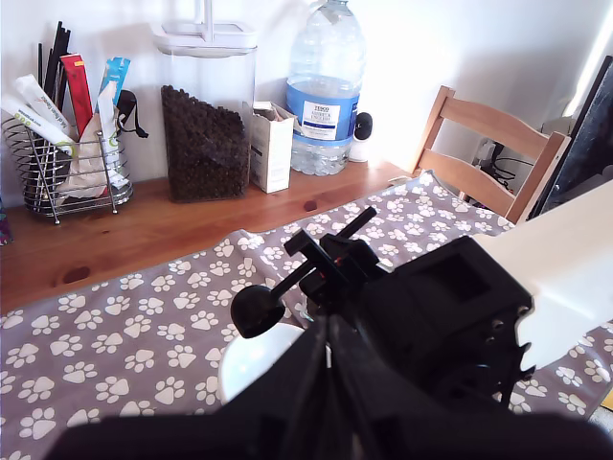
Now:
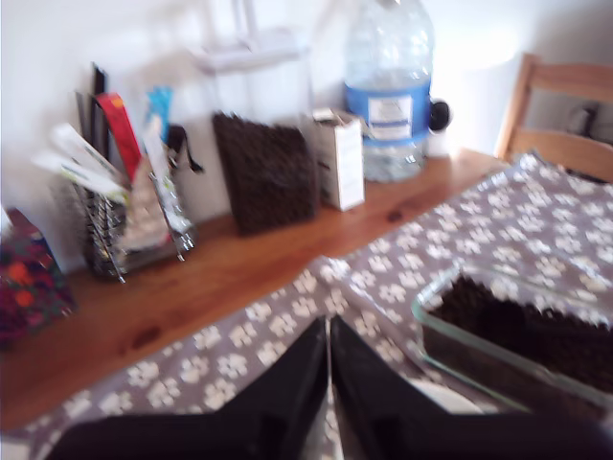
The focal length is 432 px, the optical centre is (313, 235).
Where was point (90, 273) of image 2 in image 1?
[28, 211]
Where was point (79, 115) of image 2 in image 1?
[38, 64]
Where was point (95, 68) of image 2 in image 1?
[61, 26]
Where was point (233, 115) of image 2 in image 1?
[181, 92]
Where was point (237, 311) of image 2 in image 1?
[160, 264]
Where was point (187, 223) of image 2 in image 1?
[125, 181]
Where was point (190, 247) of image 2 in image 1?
[124, 203]
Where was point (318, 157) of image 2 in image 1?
[253, 143]
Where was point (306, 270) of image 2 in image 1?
[227, 239]
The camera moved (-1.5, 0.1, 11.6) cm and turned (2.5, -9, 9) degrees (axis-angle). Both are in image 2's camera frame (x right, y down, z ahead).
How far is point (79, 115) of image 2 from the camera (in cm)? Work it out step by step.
Match in image 1: (38, 64)
Lens distortion: small
Without the rotation = (38, 64) rotated by (-2.5, 9, -9) degrees = (109, 134)
Shift in x = 109 - 79 = 30 px
Pixels from centre = 109 - 313 = -204 px
Depth = (focal length * move right - pixels from centre * move ahead) / shift = (432 * (-1.5) - (-204) * 11.6) / 30 = (-648 - (-2366.4)) / 30 = 1718.4 / 30 = 57.3 cm
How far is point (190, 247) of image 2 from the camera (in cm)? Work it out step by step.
Match in image 1: (124, 203)
Lens distortion: small
Without the rotation = (124, 203) rotated by (-2.5, 9, -9) degrees = (199, 246)
Shift in x = 199 - 190 = 9 px, too small to triangulate
Depth by eye ≈ 67.4 cm
